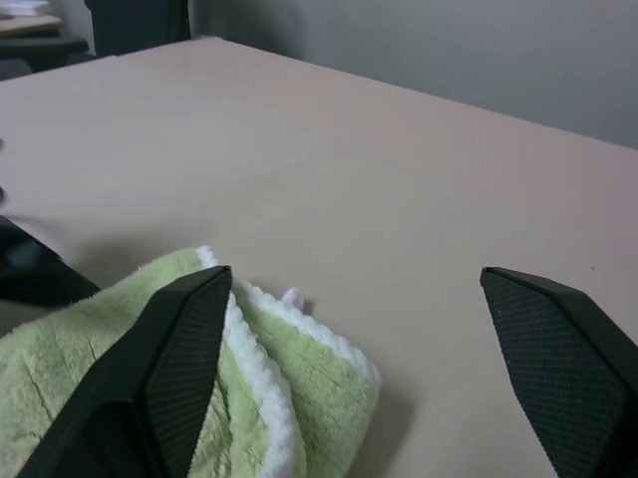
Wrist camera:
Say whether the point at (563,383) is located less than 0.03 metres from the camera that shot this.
No.
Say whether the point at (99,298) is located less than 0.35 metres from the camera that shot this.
Yes.
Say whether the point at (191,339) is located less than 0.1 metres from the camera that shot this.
Yes.
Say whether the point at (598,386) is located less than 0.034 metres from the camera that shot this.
No.
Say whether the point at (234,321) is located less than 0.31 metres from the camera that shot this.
Yes.
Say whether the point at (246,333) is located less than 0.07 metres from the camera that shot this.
No.
